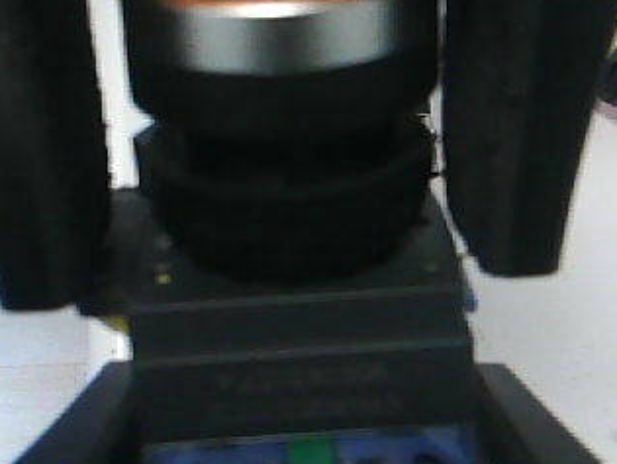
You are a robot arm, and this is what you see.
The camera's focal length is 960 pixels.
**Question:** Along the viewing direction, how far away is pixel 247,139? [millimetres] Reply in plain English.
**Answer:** Looks like 84 millimeters.

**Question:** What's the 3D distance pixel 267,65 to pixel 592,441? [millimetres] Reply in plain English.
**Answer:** Around 345 millimeters.

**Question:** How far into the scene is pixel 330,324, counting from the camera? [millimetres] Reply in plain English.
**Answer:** I'd say 92 millimeters.

